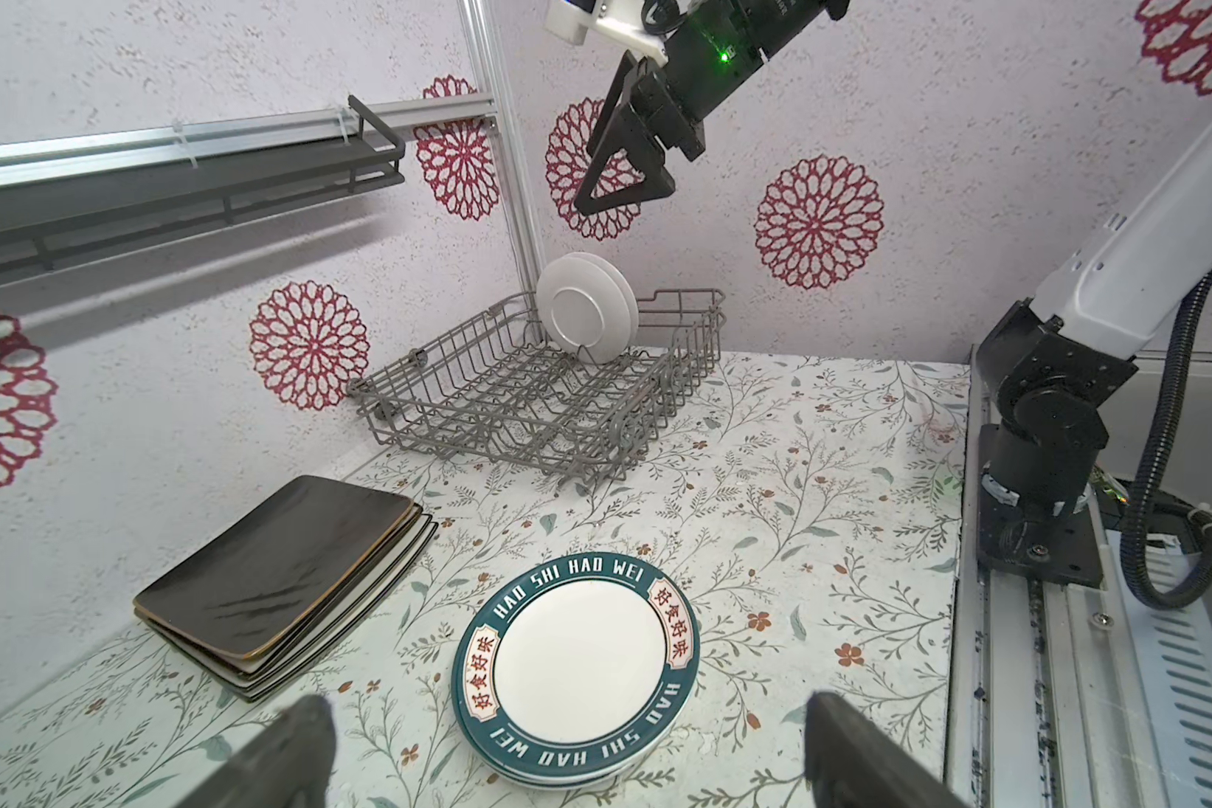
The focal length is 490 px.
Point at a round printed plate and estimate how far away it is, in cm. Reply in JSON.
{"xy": [580, 647], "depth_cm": 39.2}
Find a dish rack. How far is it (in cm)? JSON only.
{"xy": [487, 392], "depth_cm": 85.4}
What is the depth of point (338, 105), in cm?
68.9
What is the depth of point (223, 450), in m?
0.641
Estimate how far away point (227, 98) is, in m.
0.588
